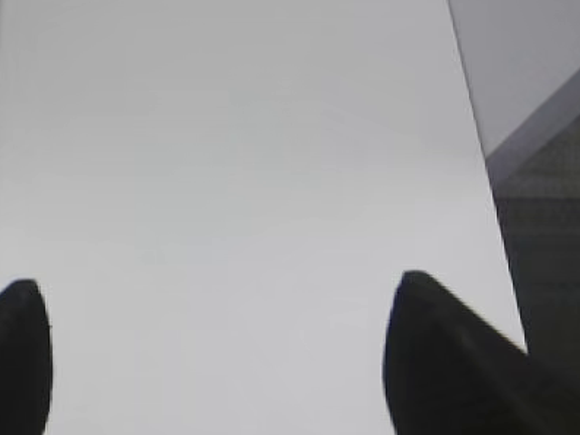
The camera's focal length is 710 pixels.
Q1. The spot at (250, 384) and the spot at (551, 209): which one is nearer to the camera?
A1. the spot at (250, 384)

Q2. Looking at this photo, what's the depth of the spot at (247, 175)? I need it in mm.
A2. approx. 424 millimetres

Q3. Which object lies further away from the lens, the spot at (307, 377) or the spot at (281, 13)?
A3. the spot at (281, 13)

